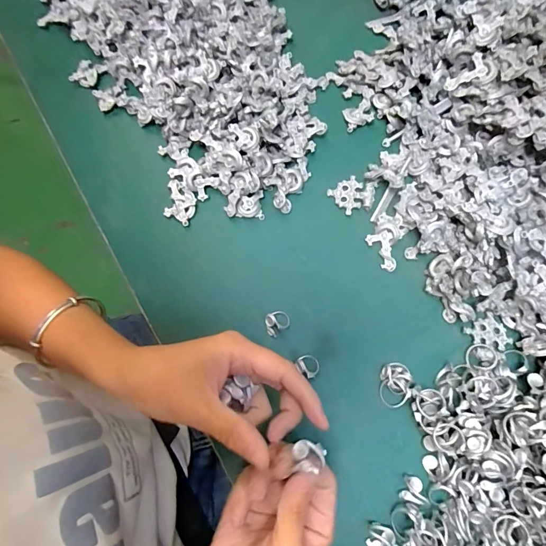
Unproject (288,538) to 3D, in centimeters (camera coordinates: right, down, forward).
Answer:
(0.9, 15.3, 22.6)

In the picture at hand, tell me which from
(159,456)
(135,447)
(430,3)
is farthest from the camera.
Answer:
(430,3)

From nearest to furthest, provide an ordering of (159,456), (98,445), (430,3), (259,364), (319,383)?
(259,364) < (98,445) < (319,383) < (159,456) < (430,3)

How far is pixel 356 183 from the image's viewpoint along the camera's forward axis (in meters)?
0.388

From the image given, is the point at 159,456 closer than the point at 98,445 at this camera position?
No

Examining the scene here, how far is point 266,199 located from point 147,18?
0.764ft

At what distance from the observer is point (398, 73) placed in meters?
0.400

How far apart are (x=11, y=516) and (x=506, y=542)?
1.074 ft

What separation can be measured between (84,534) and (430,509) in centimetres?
25.0

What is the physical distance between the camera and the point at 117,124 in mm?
424

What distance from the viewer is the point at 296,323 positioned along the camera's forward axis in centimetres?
36.3

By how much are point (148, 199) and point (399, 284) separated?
261mm

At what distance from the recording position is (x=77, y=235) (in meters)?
1.196

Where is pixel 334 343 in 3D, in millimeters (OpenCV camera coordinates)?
(56, 64, 356)

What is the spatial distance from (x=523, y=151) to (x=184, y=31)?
0.351 metres

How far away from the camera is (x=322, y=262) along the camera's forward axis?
0.378 m

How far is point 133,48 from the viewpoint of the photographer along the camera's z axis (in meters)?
0.416

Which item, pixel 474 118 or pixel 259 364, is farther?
pixel 474 118

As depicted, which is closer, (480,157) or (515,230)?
(515,230)

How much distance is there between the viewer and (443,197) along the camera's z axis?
366 mm

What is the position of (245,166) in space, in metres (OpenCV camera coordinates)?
(-0.026, -0.100, 0.367)

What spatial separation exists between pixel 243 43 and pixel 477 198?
0.917 ft

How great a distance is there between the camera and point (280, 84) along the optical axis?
40.7 cm
